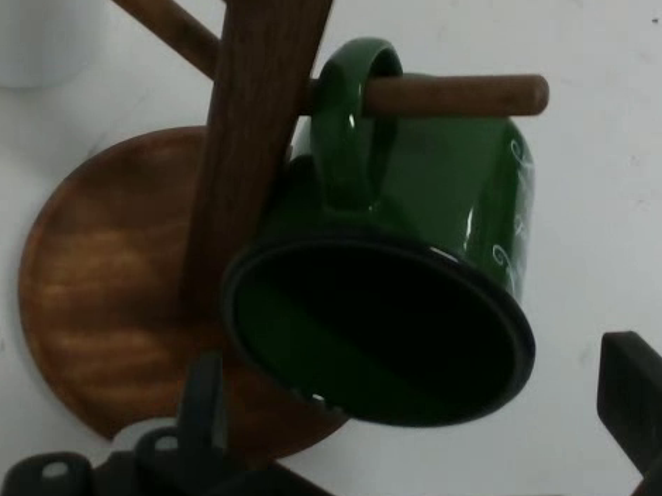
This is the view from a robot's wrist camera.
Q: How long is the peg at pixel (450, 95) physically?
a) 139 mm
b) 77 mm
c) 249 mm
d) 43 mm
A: d) 43 mm
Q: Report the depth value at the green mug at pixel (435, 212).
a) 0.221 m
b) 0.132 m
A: a) 0.221 m
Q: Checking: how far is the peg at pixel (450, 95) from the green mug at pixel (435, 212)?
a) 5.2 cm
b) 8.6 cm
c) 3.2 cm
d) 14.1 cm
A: c) 3.2 cm
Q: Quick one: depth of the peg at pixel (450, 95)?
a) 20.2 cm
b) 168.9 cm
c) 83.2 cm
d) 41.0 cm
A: a) 20.2 cm
